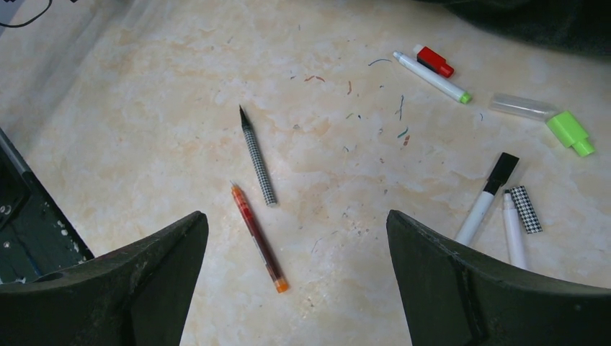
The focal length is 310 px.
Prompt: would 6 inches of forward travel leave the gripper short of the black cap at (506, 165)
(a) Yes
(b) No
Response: b

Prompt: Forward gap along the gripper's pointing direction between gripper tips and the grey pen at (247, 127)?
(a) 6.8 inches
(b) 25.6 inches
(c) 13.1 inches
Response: a

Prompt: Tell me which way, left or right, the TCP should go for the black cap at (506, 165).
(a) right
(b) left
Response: a

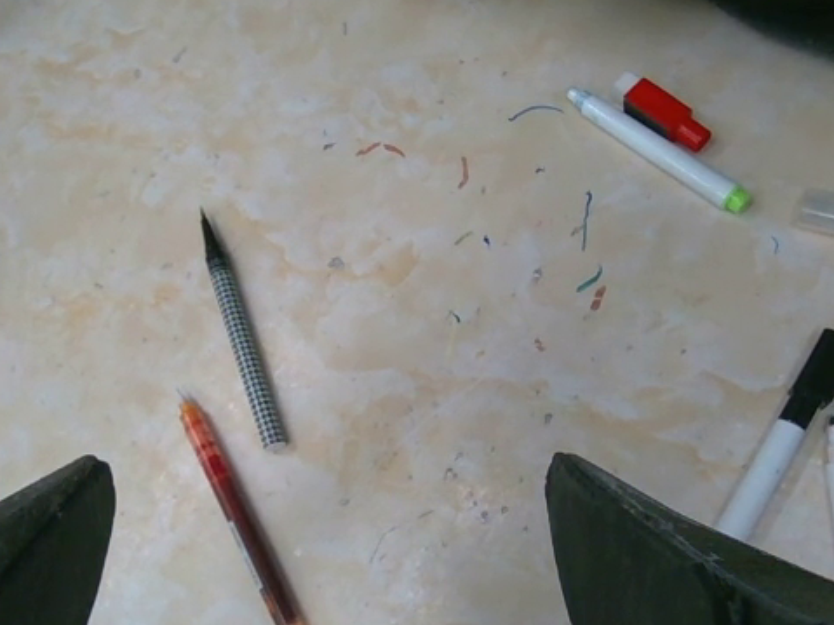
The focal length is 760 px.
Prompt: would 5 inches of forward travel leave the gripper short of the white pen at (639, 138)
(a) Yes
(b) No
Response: a

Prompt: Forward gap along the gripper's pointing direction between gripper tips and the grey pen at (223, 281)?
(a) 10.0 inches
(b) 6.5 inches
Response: b

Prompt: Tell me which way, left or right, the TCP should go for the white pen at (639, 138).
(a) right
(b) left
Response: a

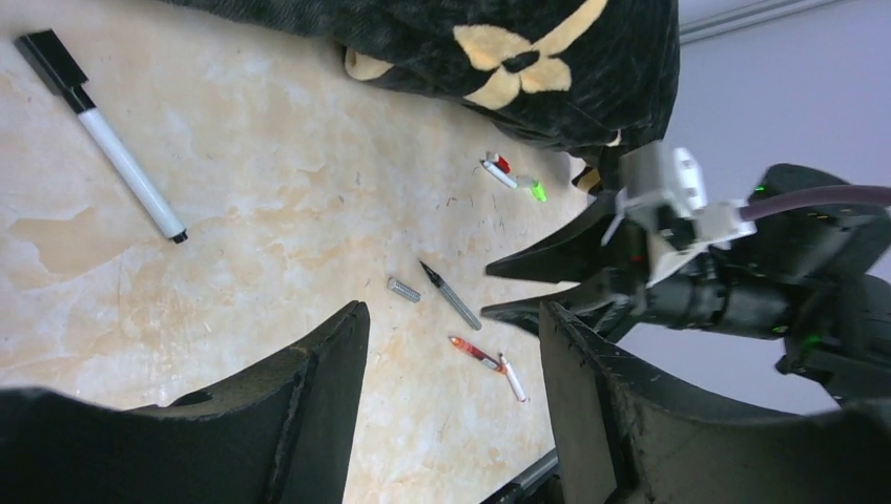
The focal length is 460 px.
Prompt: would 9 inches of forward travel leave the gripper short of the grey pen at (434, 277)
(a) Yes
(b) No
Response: b

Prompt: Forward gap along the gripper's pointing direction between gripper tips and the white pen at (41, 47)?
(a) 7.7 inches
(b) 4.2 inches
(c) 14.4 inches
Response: b

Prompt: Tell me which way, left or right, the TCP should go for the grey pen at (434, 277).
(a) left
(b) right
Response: a

